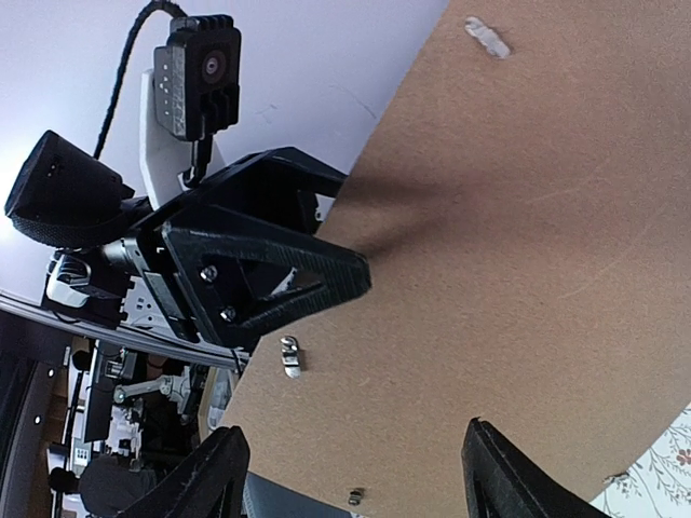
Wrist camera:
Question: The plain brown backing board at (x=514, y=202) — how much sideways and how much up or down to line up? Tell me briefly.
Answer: That's 7.6 cm to the right and 4.3 cm up.

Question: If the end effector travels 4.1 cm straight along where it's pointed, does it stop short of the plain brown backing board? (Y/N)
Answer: Y

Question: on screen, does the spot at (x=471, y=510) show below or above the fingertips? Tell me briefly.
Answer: The spot at (x=471, y=510) appears below the fingertips in the frame.

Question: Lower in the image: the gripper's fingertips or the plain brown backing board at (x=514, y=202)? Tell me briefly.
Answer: In the image, the gripper's fingertips appear lower than the plain brown backing board at (x=514, y=202).

